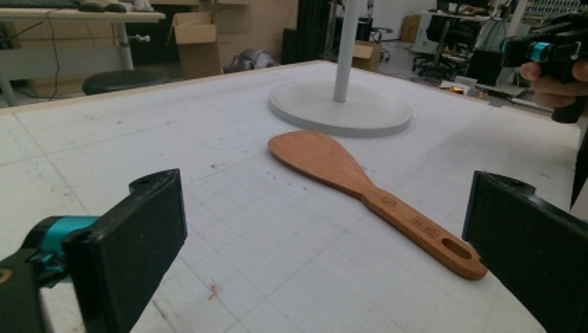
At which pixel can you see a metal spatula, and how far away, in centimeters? No metal spatula visible
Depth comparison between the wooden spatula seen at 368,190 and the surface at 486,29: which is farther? surface at 486,29
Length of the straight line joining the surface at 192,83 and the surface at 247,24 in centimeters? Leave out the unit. 255.1
